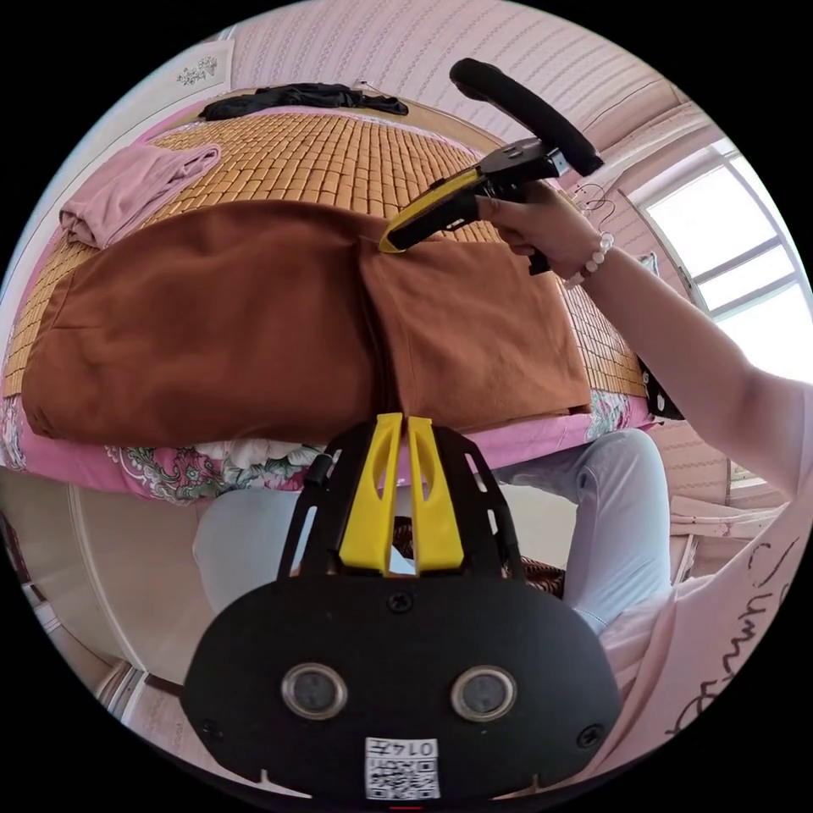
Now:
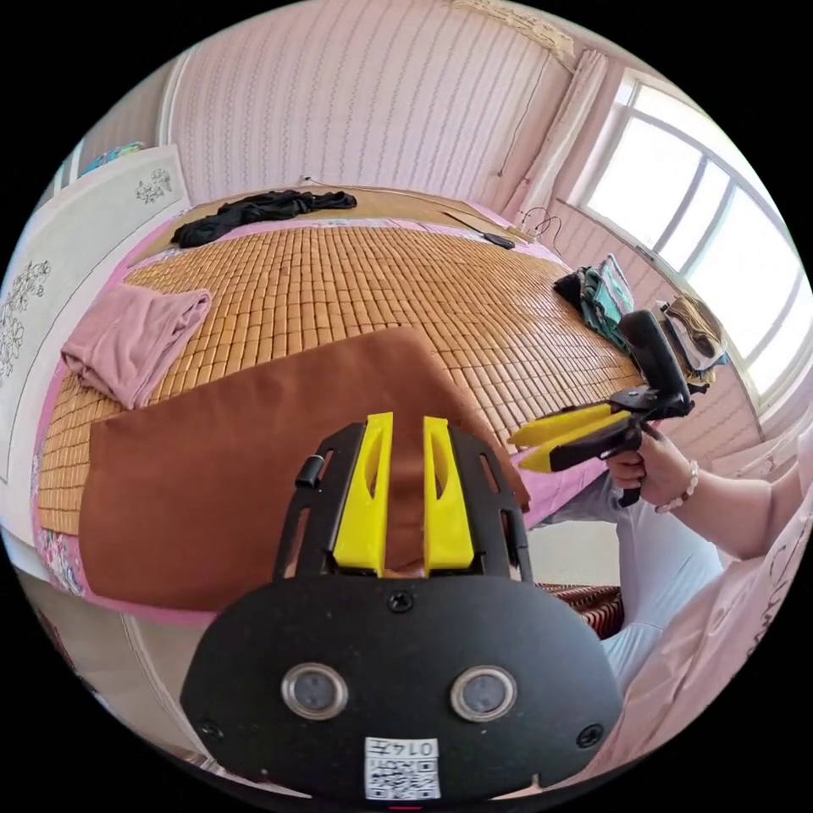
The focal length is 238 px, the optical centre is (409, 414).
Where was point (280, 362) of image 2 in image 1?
[267, 206]
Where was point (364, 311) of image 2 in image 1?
[379, 190]
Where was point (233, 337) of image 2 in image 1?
[229, 187]
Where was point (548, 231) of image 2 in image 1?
[599, 211]
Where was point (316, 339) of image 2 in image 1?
[316, 198]
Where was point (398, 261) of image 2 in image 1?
[433, 165]
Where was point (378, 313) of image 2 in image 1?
[393, 196]
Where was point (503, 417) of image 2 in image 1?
hidden
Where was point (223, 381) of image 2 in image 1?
[199, 214]
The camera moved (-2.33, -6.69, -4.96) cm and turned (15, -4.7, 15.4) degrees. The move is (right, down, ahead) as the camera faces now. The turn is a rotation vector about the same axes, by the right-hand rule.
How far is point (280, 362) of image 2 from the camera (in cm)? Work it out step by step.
Match in image 1: (267, 206)
Lens distortion: too large to triangulate
Depth: about 29.1 cm
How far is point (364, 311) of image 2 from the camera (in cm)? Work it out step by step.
Match in image 1: (379, 190)
Lens distortion: too large to triangulate
Depth: about 44.7 cm
